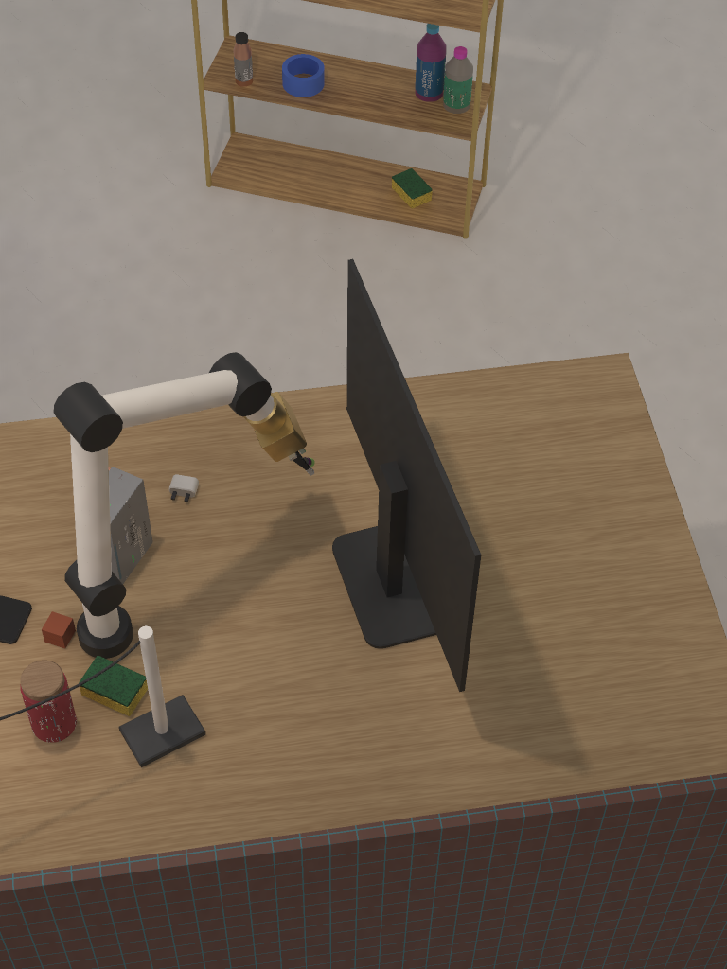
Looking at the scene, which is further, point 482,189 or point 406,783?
point 482,189

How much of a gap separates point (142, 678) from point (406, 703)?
396 millimetres

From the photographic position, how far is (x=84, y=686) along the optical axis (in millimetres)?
2445

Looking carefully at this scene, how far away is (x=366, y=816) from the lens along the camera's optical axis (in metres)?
2.361

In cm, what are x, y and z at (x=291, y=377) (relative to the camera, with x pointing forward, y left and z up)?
(383.6, 16.8, 25.0)

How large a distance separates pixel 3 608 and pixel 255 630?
392mm

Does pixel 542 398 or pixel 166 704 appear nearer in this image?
pixel 166 704

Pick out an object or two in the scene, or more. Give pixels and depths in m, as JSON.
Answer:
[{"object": "charger", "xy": [184, 486], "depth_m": 2.689}, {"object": "jar", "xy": [54, 713], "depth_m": 2.358}]

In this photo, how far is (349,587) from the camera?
258.8 centimetres

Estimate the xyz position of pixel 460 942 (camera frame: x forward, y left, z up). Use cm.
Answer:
(231.5, -13.6, -64.3)

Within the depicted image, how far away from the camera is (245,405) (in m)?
2.334

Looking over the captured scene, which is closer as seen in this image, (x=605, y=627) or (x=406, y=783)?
(x=406, y=783)

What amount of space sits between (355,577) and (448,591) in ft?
1.130

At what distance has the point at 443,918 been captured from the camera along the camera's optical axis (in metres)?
2.235

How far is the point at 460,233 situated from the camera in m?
4.119

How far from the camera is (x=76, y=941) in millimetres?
2101

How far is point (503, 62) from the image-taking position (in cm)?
454.2

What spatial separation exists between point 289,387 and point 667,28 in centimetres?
169.1
